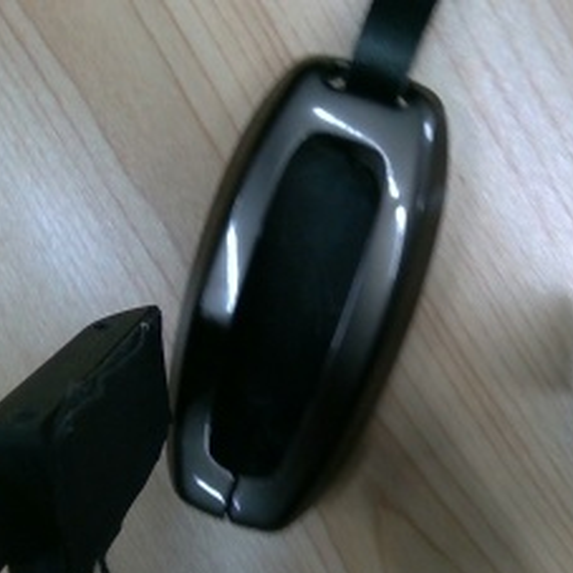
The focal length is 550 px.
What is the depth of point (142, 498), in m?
0.121
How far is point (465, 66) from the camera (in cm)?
10.7
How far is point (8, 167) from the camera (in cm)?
11.6
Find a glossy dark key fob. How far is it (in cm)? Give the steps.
Location: (314, 253)
Edge pixels: (226, 516), (366, 97)
Size in pixels = sqrt((366 - 226)^2 + (516 - 97)^2) = 442 px
Physical size: about 8.2 cm
Depth = focal length * physical size / size in pixels = 550 * 8.2 / 442 = 10.2 cm
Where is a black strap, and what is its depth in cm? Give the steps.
Location: (377, 66)
Edge pixels: (362, 35), (412, 52)
Size in pixels = sqrt((412 - 362)^2 + (52 - 35)^2) = 53 px
Physical size: about 1.0 cm
Depth = focal length * physical size / size in pixels = 550 * 1.0 / 53 = 10.4 cm
